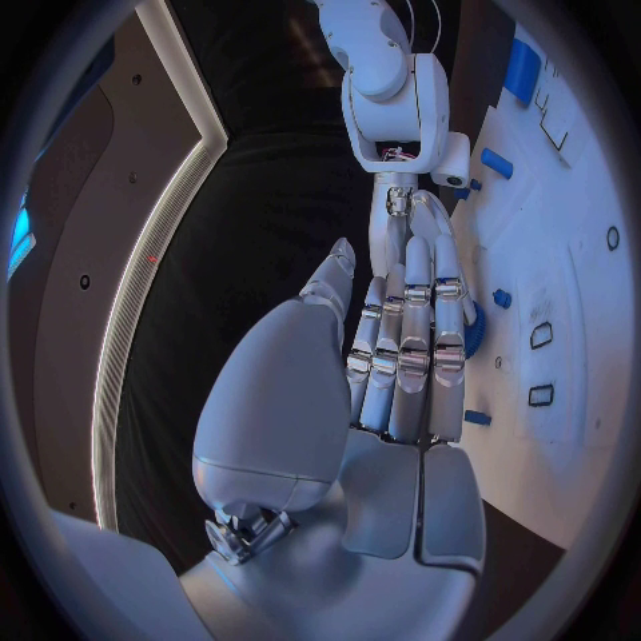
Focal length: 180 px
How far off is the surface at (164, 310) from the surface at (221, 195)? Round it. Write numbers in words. sixty-three centimetres
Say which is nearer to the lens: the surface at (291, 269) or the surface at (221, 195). the surface at (291, 269)
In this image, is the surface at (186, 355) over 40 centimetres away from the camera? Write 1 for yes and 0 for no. 1
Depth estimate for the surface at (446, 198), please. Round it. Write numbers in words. thirty-two centimetres
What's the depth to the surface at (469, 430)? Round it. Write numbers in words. sixteen centimetres
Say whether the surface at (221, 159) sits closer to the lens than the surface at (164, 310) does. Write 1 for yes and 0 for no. 0
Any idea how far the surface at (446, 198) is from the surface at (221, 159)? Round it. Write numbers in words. one hundred thirty-seven centimetres
